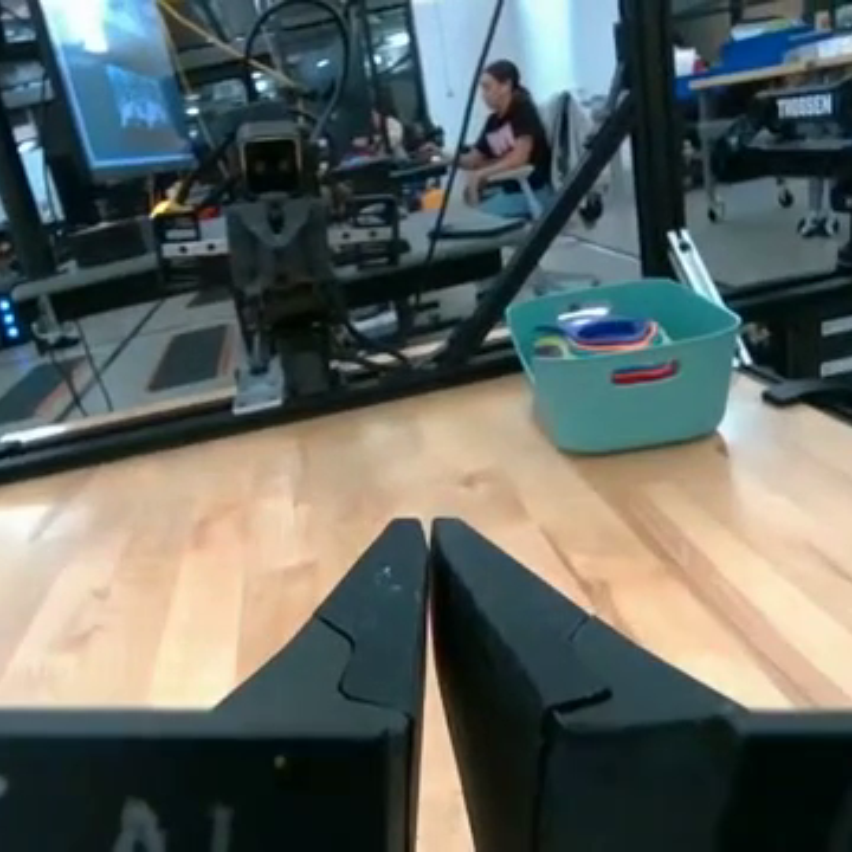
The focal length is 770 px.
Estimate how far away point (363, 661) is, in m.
0.07
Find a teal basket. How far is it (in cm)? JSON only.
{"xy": [604, 415], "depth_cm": 53.5}
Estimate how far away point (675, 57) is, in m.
0.71
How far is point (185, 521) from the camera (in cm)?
59.6
